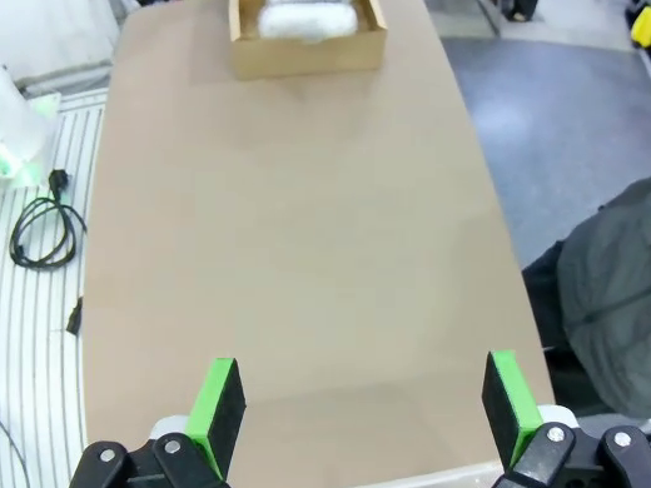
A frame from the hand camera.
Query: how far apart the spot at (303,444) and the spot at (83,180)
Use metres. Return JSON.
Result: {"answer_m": 0.627}
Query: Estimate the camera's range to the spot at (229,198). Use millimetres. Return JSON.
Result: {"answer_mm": 624}
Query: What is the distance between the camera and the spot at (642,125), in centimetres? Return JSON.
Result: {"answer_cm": 194.6}
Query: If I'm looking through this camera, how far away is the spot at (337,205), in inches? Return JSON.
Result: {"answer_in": 24.6}
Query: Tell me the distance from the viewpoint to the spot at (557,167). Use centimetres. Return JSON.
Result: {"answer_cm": 179.2}
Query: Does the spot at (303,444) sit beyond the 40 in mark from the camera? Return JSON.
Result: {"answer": false}
